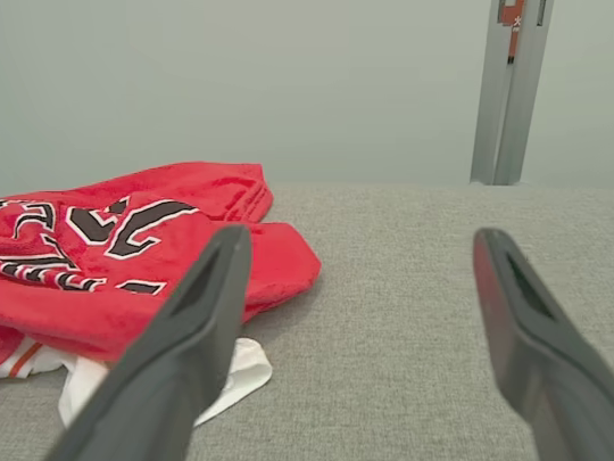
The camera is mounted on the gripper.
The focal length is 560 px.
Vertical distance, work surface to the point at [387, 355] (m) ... 0.000
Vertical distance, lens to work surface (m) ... 0.216
